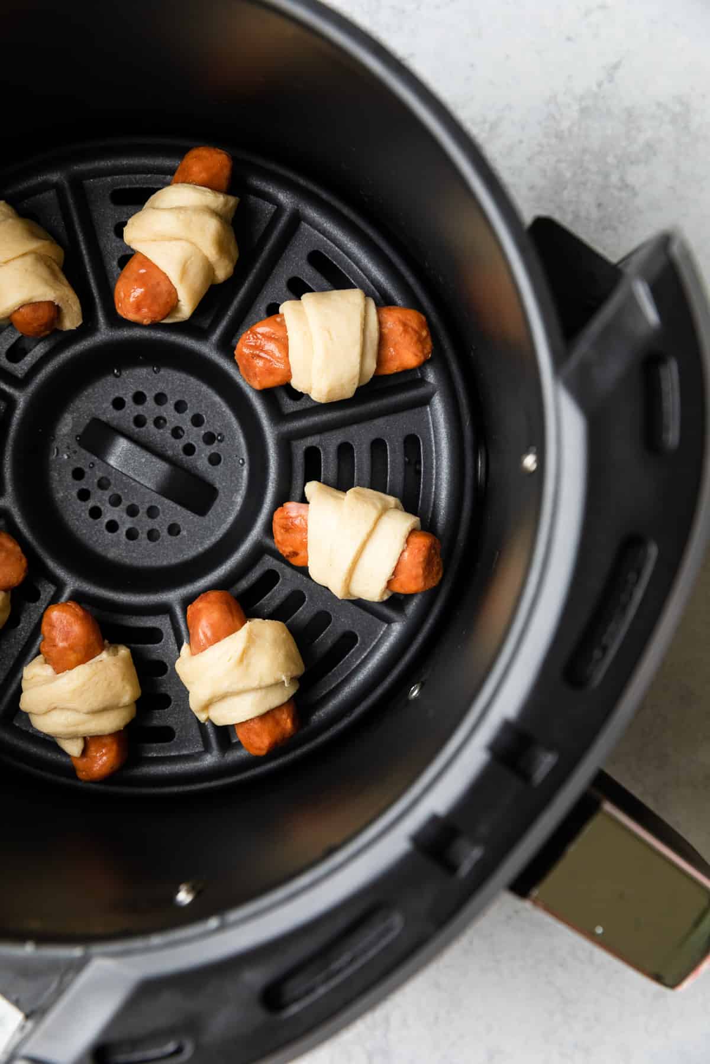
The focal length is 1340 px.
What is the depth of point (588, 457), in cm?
29.0
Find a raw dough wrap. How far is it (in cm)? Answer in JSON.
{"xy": [186, 240], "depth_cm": 36.1}
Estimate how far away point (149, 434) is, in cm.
39.2
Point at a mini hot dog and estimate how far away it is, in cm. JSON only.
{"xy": [390, 347], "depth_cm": 36.7}
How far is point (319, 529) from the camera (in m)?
0.363
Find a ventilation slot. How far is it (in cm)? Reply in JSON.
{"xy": [412, 474], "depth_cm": 38.6}
